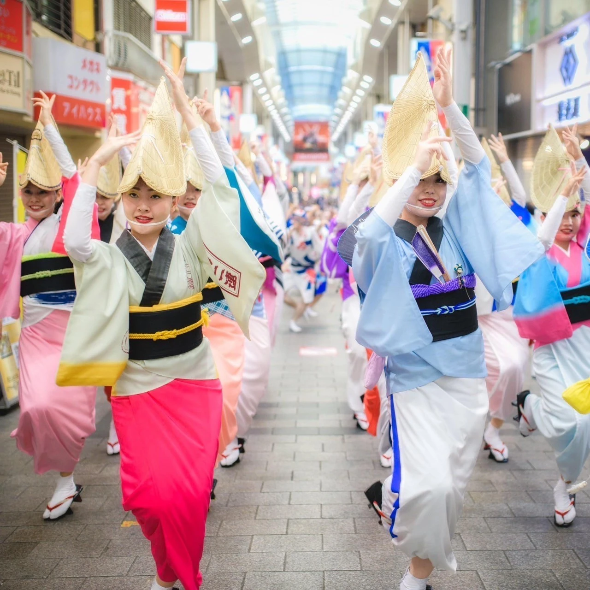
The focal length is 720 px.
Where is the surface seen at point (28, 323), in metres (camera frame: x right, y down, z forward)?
(-1.59, 0.17, 4.28)

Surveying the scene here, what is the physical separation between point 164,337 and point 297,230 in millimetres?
8662

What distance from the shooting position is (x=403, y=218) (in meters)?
3.17

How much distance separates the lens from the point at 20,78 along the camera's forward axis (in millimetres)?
7312

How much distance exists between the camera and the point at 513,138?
12.6 meters

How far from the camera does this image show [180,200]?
4.59 m

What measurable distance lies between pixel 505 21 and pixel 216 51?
5.98 meters

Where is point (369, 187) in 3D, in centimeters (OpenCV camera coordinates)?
(56, -82, 544)

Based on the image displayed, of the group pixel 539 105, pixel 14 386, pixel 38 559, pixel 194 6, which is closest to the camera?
pixel 38 559

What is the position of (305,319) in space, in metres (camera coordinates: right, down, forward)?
(0.19, 0.42, 12.40)

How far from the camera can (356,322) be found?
20.0ft

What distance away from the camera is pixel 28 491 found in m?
4.58

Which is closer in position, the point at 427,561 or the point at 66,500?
the point at 427,561

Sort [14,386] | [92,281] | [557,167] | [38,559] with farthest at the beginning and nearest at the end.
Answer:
[14,386] → [557,167] → [38,559] → [92,281]

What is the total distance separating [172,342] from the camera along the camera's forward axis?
3150 mm

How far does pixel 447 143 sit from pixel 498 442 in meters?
2.66

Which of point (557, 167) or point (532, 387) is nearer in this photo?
point (557, 167)

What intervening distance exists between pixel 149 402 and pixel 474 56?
13.3 m

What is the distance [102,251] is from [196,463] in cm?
99

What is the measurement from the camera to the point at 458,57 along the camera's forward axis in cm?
1263

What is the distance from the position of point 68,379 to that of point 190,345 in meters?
0.54

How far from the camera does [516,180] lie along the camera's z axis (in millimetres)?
5008
